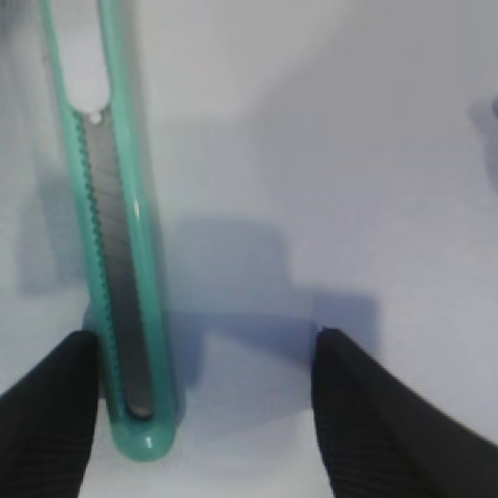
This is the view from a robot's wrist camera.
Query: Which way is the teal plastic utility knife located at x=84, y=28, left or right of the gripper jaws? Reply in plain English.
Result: Going by the photo, left.
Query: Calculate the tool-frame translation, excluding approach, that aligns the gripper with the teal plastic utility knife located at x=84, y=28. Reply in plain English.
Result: Move the gripper 0.026 m to the left and 0.074 m up.
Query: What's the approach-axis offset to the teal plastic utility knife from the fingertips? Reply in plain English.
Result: Roughly 0.014 m.
